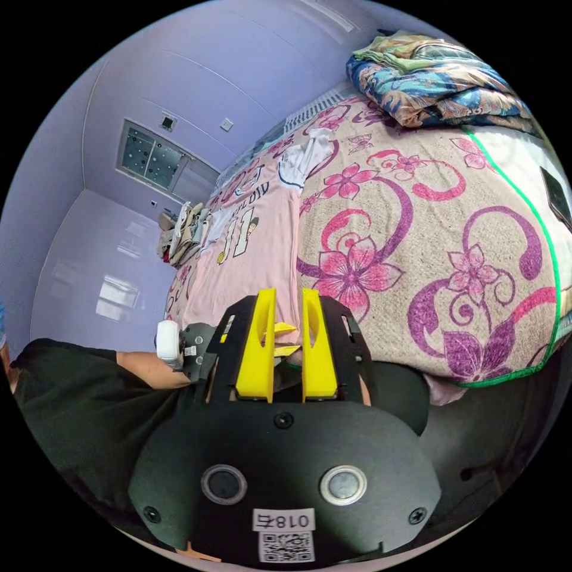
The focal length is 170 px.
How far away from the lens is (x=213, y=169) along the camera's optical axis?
1.45 metres

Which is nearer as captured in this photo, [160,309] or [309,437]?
[309,437]

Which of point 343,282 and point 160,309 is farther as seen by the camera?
point 160,309

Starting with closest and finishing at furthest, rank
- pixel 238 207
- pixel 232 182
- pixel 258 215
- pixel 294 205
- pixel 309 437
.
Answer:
pixel 309 437
pixel 294 205
pixel 258 215
pixel 238 207
pixel 232 182

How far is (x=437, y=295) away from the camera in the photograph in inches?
5.85

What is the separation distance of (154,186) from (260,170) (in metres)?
2.06

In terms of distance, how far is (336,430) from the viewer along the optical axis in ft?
0.13

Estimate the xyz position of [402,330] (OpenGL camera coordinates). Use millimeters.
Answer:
(133, -46, -165)

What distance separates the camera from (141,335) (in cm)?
200.0

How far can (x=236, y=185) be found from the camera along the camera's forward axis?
877 mm

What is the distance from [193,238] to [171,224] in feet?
6.38

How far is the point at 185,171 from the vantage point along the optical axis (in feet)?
4.69

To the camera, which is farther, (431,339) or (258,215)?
(258,215)

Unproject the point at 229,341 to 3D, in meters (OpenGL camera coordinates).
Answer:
(-0.029, -0.025, -0.078)

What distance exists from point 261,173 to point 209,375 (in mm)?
800

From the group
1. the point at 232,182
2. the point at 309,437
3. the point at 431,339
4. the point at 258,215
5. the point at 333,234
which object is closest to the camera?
the point at 309,437

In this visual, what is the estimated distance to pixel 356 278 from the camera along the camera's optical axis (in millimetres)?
228

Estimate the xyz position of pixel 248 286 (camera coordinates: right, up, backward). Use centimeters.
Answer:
(-9.6, 1.3, -39.4)

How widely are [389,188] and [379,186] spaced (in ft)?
0.07

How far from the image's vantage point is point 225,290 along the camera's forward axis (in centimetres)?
46.8

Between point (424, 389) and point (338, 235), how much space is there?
10.04 inches

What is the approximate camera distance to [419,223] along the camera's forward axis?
0.18m

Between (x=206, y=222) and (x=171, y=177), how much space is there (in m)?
1.46
